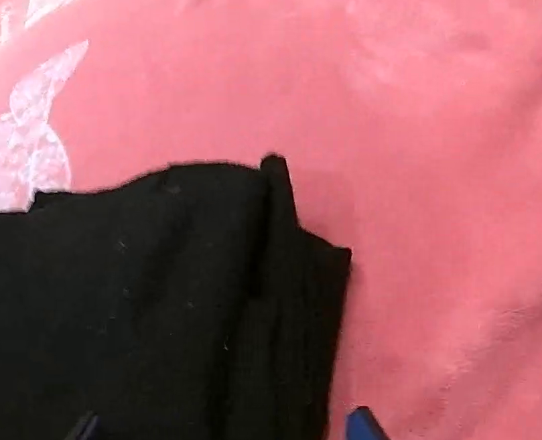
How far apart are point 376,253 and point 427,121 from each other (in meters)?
0.089

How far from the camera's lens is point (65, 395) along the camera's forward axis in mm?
133

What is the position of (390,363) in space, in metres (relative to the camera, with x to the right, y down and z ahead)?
(0.047, 0.054, 0.149)

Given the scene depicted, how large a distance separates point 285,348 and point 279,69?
203 mm

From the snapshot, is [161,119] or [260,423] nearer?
[260,423]

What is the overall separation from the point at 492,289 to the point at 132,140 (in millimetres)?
223

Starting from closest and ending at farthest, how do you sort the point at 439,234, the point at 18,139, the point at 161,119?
the point at 439,234 < the point at 161,119 < the point at 18,139

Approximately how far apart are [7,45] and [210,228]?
75.8cm

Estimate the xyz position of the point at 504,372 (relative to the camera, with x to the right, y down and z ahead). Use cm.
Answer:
(9.4, 5.4, 13.7)

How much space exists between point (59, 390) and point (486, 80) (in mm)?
264

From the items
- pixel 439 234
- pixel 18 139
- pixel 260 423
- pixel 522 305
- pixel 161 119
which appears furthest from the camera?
pixel 18 139

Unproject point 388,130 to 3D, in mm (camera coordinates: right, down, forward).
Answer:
(65, -51, 220)

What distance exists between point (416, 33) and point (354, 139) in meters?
0.109

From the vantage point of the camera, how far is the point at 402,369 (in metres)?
0.147

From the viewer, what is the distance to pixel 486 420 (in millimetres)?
130

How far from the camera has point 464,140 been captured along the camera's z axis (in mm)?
197

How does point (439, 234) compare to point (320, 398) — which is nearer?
point (320, 398)

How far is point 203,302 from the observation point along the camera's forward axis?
0.145 metres

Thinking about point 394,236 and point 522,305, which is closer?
point 522,305

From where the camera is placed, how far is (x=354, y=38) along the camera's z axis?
0.934 feet

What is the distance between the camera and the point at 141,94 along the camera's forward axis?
291 mm

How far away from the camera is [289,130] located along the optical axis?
0.775ft

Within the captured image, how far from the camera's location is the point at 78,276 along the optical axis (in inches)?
6.31
